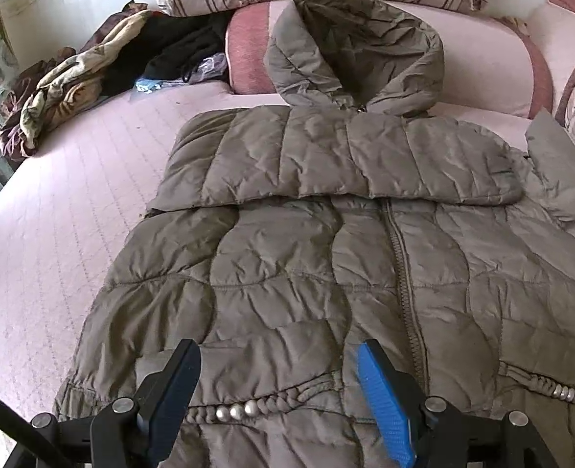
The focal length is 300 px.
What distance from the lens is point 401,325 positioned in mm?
192

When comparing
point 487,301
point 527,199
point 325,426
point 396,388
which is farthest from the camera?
point 527,199

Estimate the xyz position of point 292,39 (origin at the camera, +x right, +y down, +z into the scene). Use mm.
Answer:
(9, -288, 377)

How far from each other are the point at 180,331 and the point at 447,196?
276 millimetres

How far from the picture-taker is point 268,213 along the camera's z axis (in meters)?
0.27

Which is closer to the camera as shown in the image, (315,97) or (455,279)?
(455,279)

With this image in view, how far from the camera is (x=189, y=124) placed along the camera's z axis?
0.35 metres

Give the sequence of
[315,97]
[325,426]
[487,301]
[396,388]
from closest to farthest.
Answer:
[396,388], [325,426], [487,301], [315,97]

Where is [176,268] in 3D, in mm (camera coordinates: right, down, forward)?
(-90, 27, 232)

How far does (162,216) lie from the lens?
271mm

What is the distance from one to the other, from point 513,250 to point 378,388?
0.23 meters

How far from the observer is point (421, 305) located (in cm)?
20.4

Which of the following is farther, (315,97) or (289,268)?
(315,97)

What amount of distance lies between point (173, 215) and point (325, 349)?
186 mm

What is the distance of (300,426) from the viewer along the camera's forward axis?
144mm

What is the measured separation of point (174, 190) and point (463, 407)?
302 mm

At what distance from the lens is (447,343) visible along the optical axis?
0.568 feet

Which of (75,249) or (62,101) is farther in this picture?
(62,101)

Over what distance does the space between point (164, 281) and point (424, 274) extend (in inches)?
8.16

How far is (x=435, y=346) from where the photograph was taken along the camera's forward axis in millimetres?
175

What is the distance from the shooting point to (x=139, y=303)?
0.20 meters

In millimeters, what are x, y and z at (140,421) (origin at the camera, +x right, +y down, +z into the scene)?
(-39, 48, 61)

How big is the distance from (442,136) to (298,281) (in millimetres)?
276
